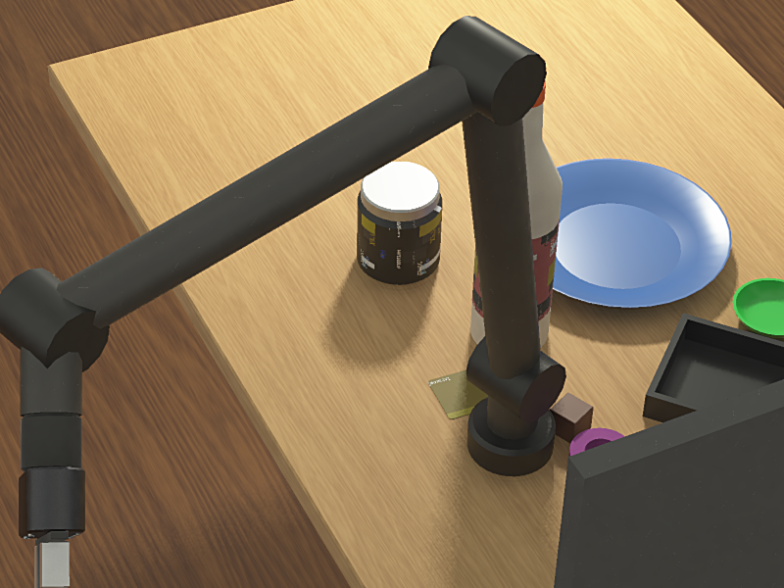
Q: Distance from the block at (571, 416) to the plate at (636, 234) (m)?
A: 0.3 metres
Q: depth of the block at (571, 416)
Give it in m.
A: 1.9 metres
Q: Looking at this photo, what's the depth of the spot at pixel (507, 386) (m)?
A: 1.8 metres
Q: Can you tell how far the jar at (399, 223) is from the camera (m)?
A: 2.0 metres
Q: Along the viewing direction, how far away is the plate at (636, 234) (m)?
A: 2.1 metres
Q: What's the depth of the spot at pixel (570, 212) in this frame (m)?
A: 2.2 metres
